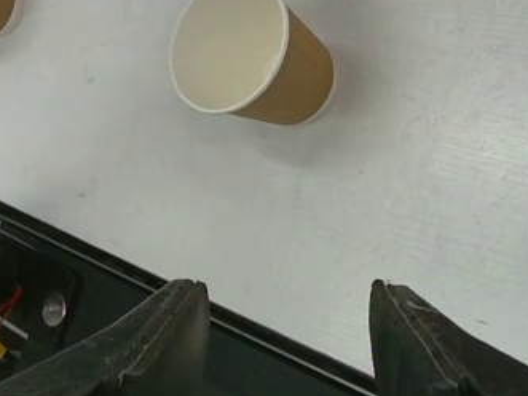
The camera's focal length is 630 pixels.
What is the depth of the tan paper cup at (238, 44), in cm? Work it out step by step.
Physical size ≈ 10.4 cm
Edge pixels: (174, 35), (330, 59)
Size in the image = √((330 − 174)² + (59 − 35)²) = 158 px
Distance = focal length × physical size ÷ size in the image = 630 × 10.4 ÷ 158 = 41.5 cm
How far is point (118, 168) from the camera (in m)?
0.541
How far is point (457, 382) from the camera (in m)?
0.083
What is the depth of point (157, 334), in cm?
10.2
